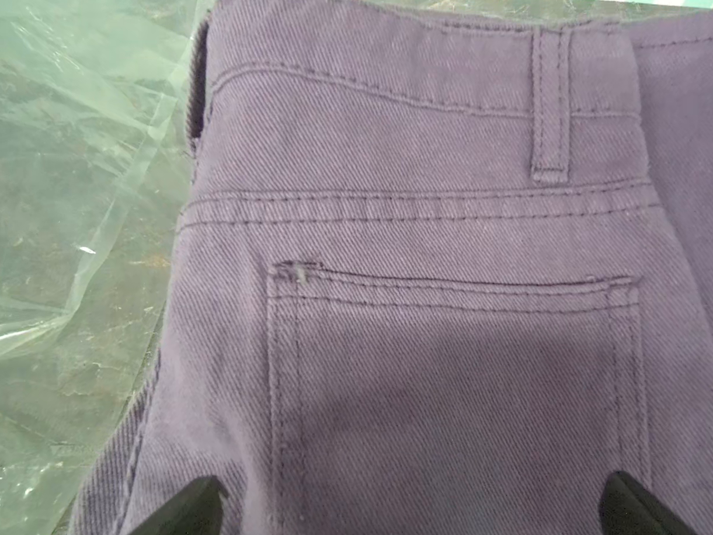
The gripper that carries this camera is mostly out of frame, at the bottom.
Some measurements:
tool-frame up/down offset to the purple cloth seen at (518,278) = up: 2.8 centimeters
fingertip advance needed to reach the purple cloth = 6.3 centimeters
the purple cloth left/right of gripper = right
